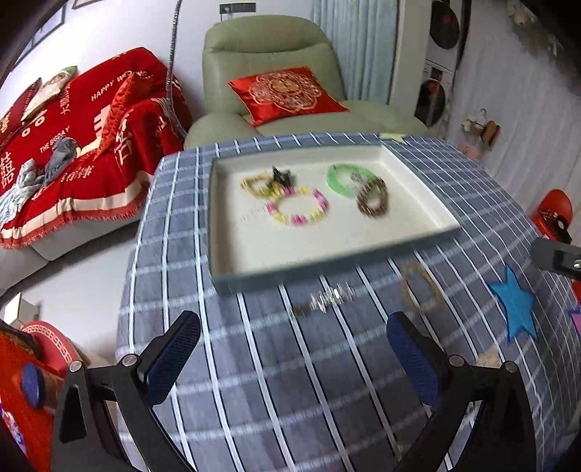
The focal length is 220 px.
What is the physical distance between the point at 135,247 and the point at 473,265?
0.426 metres

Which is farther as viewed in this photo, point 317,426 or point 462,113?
point 462,113

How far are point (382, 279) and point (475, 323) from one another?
12.4 cm

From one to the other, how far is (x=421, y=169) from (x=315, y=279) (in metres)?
0.336

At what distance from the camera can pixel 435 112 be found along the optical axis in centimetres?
142.9

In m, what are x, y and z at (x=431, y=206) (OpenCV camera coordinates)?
(0.196, -0.060, 0.271)

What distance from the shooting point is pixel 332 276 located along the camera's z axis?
0.212m

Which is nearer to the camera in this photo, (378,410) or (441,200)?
(378,410)

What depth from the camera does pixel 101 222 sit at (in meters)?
0.725

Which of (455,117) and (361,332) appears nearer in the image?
(361,332)

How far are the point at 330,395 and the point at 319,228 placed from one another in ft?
0.561

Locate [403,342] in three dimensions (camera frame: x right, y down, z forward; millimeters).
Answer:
(50, 43, 86)

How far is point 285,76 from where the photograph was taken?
804 millimetres

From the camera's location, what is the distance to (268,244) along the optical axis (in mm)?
234

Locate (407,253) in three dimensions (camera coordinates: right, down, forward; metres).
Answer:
(0.127, 0.006, 0.226)

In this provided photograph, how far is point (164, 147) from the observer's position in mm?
656

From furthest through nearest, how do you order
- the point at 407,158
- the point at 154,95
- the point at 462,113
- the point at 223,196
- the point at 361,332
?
the point at 462,113 → the point at 154,95 → the point at 407,158 → the point at 223,196 → the point at 361,332

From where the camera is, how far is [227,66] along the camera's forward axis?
81.9 cm

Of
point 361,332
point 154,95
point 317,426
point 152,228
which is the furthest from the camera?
point 154,95

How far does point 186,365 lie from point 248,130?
2.289ft

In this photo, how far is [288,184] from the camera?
291 millimetres

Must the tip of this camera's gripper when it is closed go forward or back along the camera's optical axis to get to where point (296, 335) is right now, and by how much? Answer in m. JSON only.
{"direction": "forward", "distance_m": 0.046}

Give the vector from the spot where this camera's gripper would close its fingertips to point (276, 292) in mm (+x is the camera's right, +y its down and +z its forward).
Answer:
(-14, 6, 72)

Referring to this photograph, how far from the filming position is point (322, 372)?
15.6cm

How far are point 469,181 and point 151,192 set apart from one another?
61.7cm

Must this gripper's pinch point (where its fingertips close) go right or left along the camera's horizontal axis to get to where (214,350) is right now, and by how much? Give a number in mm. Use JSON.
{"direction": "left", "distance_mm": 65}

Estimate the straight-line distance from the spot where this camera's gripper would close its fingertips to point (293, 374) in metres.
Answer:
0.068
